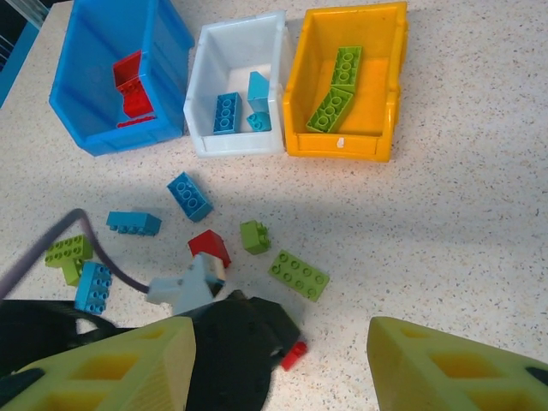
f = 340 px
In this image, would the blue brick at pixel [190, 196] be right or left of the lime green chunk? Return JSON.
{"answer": "right"}
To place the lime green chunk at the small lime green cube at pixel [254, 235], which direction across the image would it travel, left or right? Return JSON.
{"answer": "right"}
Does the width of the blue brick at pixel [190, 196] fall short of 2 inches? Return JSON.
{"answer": true}
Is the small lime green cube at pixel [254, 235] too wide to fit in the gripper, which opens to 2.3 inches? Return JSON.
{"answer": false}
